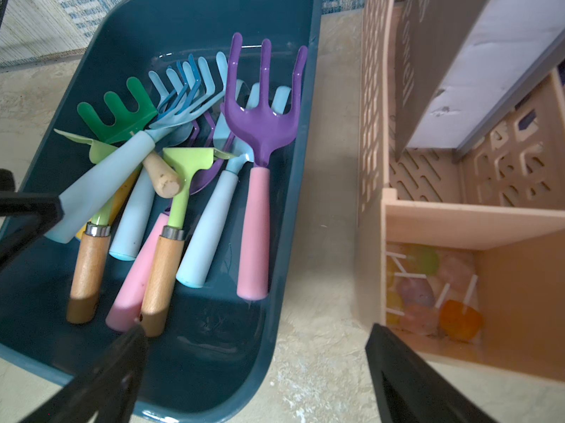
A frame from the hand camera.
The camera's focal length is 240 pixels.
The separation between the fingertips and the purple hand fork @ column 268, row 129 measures 0.18 m.
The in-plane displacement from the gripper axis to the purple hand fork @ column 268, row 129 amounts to 0.01 m right and 0.05 m up.
